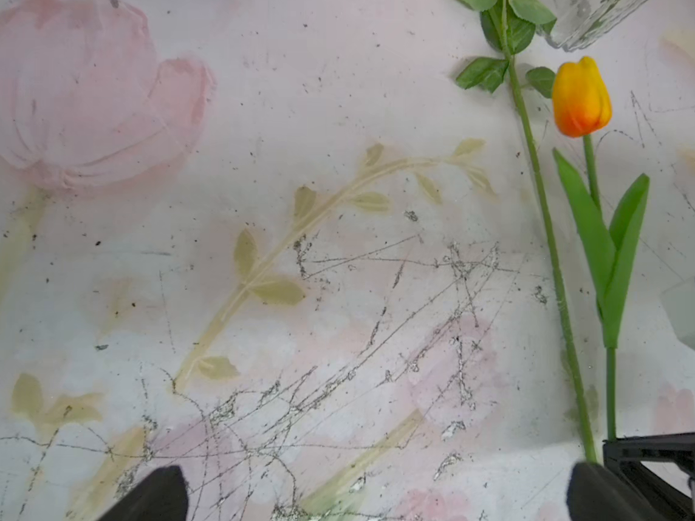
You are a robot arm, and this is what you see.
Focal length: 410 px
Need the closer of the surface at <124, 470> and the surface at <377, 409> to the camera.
The surface at <124, 470>
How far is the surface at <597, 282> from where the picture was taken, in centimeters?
About 26.7 cm
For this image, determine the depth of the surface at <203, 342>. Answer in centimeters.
About 22.3 cm
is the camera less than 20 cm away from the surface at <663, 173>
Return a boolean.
False
